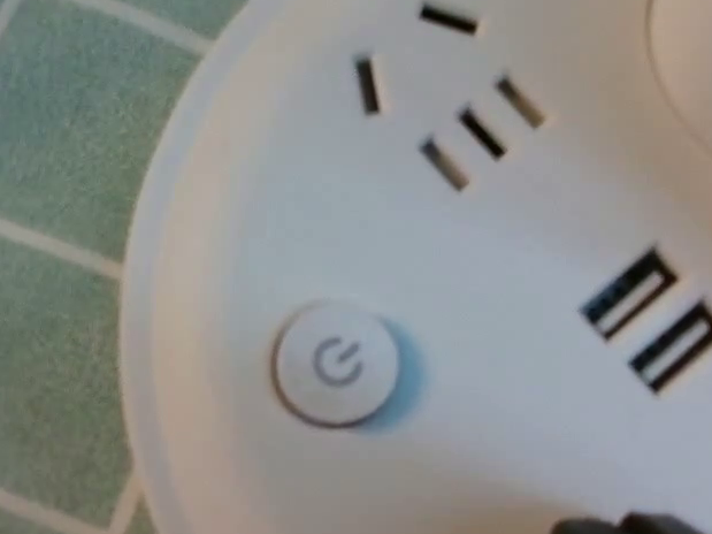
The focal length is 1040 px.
1. From this vantage point, how far off is the power button seen at <336, 364> (inches)? Roughly is fine.
5
2. From this vantage point, how far off is the point at <85, 17> (inches)? Roughly is fine.
6
3. From this vantage point, how far off is the point at <230, 128> (inches)? Roughly is fine.
5
4. From this vantage point, how far off is the point at <358, 292> (inches)? Roughly is fine.
5
5. From this vantage point, how far off is the point at <224, 86> (inches)? Roughly is fine.
5
